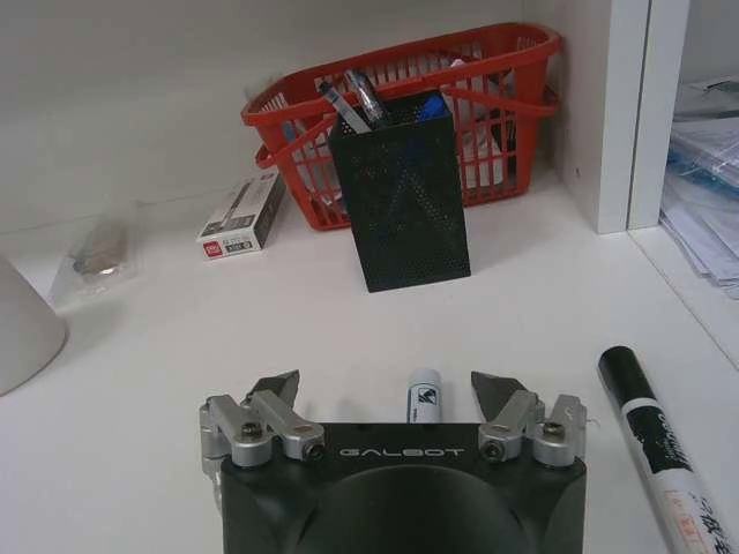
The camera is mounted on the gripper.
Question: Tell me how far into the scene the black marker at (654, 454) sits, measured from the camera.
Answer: 16.5 cm

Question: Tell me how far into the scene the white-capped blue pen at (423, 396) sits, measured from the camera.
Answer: 20.9 cm

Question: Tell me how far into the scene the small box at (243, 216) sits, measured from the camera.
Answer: 42.3 cm

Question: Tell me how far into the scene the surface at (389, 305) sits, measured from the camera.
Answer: 29.6 cm

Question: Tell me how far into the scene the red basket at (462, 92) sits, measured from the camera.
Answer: 30.6 cm

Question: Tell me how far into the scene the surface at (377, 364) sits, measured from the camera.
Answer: 25.5 cm

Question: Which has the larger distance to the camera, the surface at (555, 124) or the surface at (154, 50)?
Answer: The surface at (154, 50)

